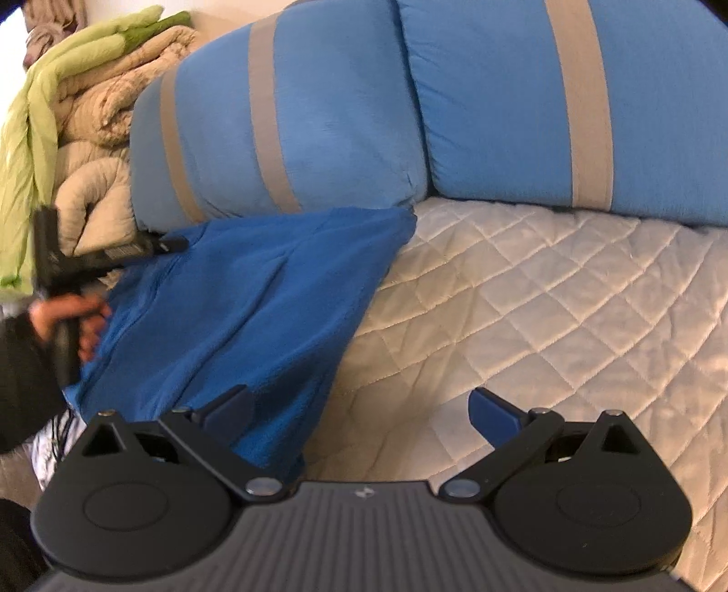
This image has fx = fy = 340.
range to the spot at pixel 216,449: 7 cm
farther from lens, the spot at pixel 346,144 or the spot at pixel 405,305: the spot at pixel 346,144
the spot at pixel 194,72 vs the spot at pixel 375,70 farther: the spot at pixel 194,72
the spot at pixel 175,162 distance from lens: 43 cm
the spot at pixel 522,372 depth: 21 cm
